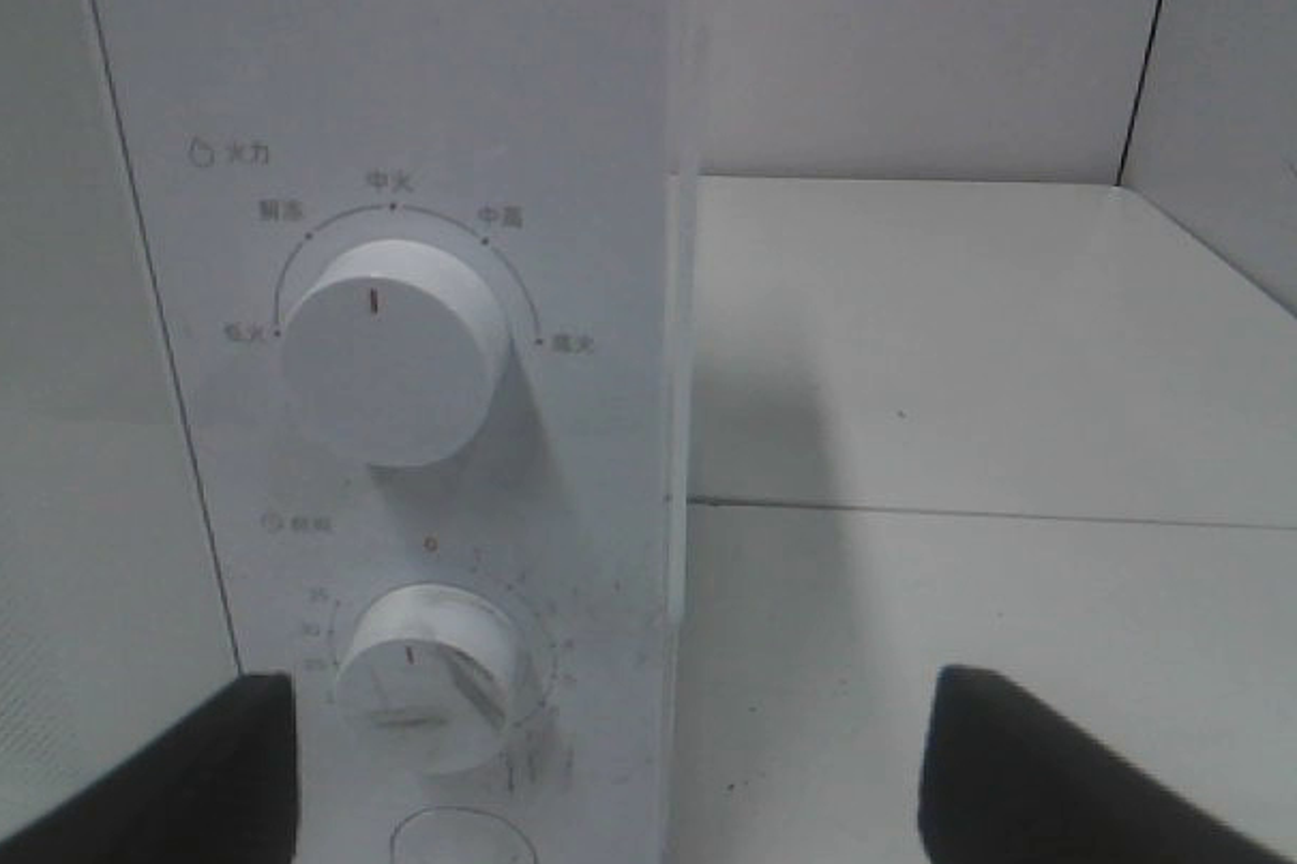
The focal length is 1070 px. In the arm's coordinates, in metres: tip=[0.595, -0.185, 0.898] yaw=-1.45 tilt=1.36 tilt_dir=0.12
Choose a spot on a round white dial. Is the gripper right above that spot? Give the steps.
Round white dial: at (399, 337)
Going straight down, the gripper lands: below the image
Gap right in the image ≈ -0.035 m
Gap up in the image ≈ 0.078 m
Image right, in the arm's axes = (cos(yaw), sin(yaw)) = (cos(-1.45), sin(-1.45)) = (0.121, -0.993)
Image up, in the arm's axes = (-sin(yaw), cos(yaw)) = (0.993, 0.121)
Move = gap right * image right + gap up * image up = -0.035 * (0.121, -0.993) + 0.078 * (0.993, 0.121) = (0.073, 0.044) m
Goal = tip + move = (0.595, -0.185) + (0.073, 0.044) = (0.668, -0.141) m
Distance to move = sqrt(0.073^2 + 0.044^2) = 0.085 m
Lined up (within 0.02 m)? 0.085 >= 0.02, so no
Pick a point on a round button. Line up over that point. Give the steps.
Round button: at (461, 858)
Going straight down, the gripper lands: below the image
Gap right in the image ≈ -0.028 m
Gap up in the image ≈ 0.083 m
Image right, in the arm's axes = (cos(yaw), sin(yaw)) = (cos(-1.45), sin(-1.45)) = (0.121, -0.993)
Image up, in the arm's axes = (-sin(yaw), cos(yaw)) = (0.993, 0.121)
Move = gap right * image right + gap up * image up = -0.028 * (0.121, -0.993) + 0.083 * (0.993, 0.121) = (0.079, 0.038) m
Goal = tip + move = (0.595, -0.185) + (0.079, 0.038) = (0.674, -0.147) m
Distance to move = sqrt(0.079^2 + 0.038^2) = 0.088 m
Lined up to begin with (within 0.02 m)? 0.088 >= 0.02, so no
